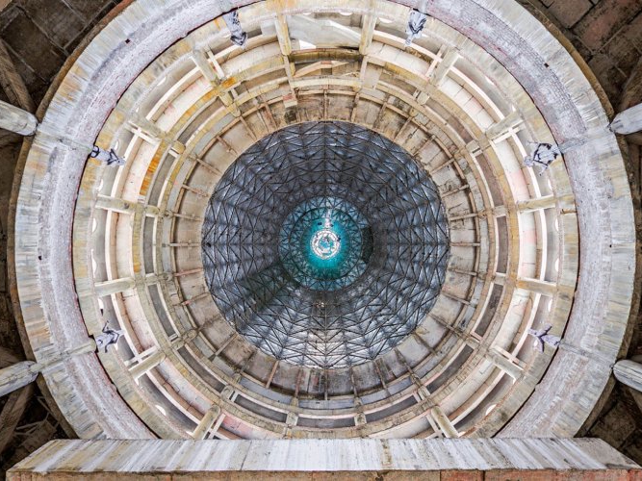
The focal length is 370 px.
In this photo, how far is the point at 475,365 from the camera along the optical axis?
680 inches

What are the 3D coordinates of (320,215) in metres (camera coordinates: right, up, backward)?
(-0.08, 1.88, -27.08)

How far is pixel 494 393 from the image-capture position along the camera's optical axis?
16.8 meters

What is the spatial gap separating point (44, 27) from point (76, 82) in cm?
197

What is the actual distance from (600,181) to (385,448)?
31.3 feet

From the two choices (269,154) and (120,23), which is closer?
(120,23)

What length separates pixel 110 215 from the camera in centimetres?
1535

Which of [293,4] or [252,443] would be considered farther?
[293,4]

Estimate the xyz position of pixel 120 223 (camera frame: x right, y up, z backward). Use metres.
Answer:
(-8.76, 0.74, -16.04)

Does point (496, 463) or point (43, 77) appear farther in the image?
point (43, 77)

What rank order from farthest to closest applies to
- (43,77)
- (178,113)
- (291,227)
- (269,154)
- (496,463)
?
(291,227) → (269,154) → (178,113) → (43,77) → (496,463)

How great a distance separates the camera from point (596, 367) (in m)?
11.0

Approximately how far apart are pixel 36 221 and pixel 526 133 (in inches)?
653

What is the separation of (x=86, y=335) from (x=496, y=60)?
15695mm

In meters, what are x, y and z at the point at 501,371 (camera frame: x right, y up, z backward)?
(8.10, -5.88, -16.63)

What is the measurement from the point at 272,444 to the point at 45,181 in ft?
31.3

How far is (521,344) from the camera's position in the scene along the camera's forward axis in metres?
15.8

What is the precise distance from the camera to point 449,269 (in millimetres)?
19426

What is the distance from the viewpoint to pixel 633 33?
419 inches

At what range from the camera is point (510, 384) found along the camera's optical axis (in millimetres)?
16101

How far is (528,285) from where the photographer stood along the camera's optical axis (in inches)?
593

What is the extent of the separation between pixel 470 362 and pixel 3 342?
708 inches

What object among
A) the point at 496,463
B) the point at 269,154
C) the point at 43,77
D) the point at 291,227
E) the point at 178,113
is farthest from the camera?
the point at 291,227
